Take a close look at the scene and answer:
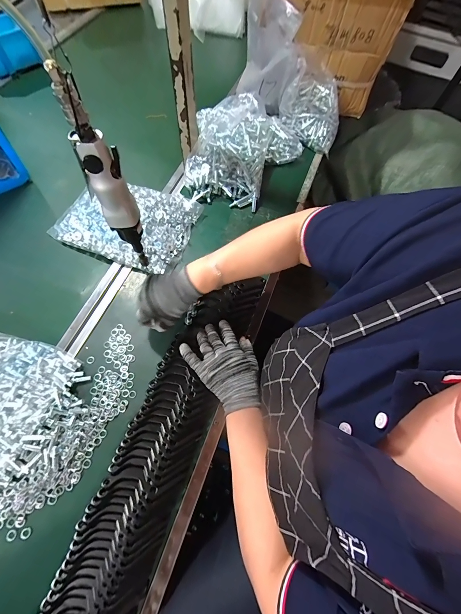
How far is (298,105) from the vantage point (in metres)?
0.71

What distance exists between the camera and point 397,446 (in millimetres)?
201

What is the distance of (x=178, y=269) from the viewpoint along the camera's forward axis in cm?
56.9

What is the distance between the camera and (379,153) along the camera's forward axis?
1.03 metres

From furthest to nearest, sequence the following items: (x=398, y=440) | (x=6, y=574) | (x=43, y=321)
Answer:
(x=43, y=321), (x=6, y=574), (x=398, y=440)

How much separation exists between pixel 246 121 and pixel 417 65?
165.0 cm

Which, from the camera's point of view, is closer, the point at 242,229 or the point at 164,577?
the point at 164,577

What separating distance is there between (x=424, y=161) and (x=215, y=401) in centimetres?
104.2

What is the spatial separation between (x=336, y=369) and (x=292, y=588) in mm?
211

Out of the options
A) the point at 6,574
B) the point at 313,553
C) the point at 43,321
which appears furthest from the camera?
the point at 43,321

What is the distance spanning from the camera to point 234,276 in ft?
1.43

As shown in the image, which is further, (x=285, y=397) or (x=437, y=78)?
(x=437, y=78)

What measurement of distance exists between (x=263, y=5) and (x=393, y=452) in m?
0.89

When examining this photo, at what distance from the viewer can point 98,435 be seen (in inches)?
16.88

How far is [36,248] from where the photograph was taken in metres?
0.57

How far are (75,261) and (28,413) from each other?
299 millimetres

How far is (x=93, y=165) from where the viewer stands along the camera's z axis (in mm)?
340

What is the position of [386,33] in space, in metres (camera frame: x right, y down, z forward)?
(0.363, -0.637, 0.626)

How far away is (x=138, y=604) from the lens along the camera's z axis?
1.138 ft

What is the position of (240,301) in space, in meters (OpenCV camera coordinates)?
(0.019, -0.011, 0.526)

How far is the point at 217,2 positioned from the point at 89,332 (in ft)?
3.82

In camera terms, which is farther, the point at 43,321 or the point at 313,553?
the point at 43,321

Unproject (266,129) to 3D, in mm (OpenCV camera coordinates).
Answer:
(91, -452, 684)
